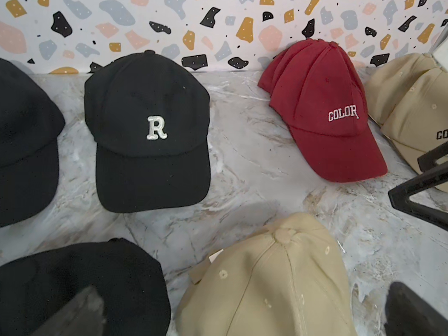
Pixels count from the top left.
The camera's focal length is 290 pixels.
gripper translation to the corner tan cap at (264, 325) - 0.02 m right / 0.17 m down / 0.10 m forward
nearer jaws the red cap at (310, 78) vs the back black cap at (23, 293) - The back black cap
